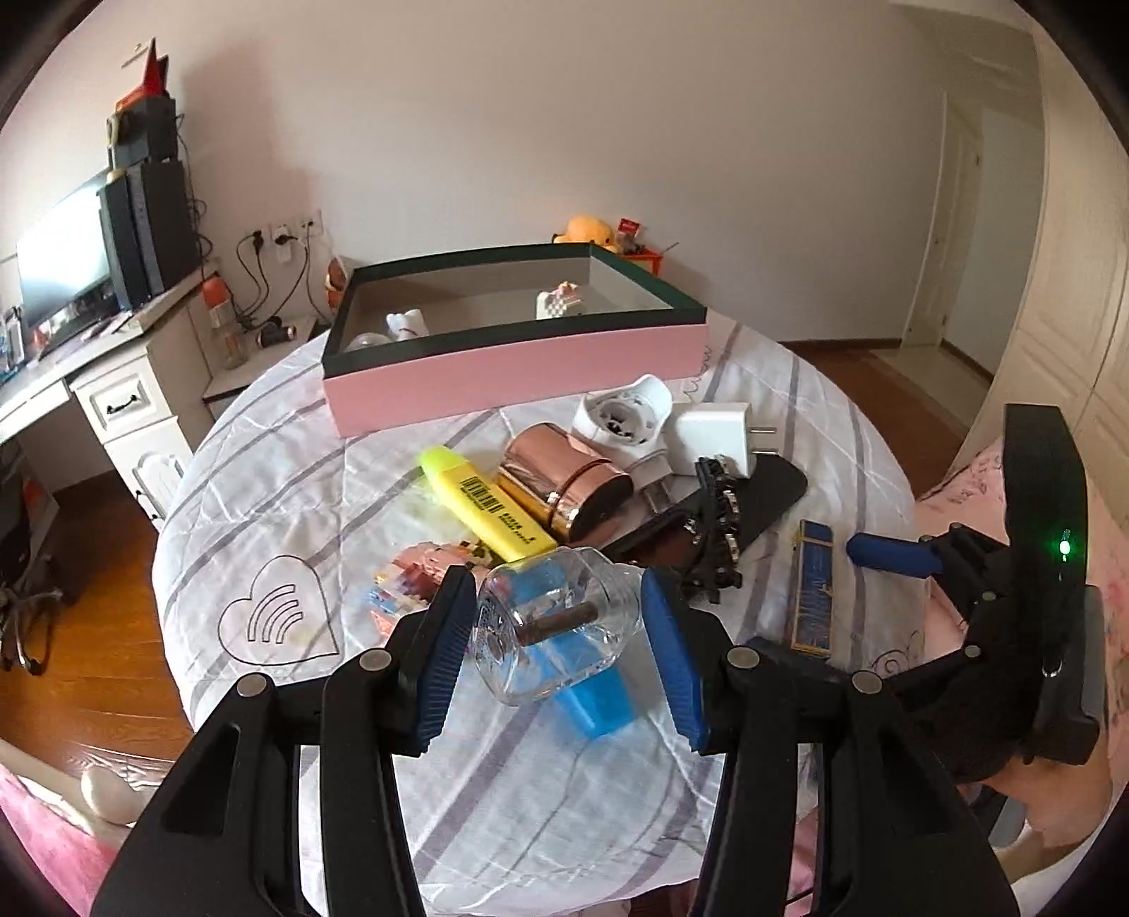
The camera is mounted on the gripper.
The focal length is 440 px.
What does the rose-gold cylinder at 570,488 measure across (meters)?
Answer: 0.037 meters.
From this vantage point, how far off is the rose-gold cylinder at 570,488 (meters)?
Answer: 0.188 meters.
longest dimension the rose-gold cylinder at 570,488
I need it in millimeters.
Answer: 58 millimeters.
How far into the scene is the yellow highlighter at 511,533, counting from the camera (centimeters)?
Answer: 18.5 centimeters.
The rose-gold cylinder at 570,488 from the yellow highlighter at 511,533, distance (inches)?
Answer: 1.3 inches.
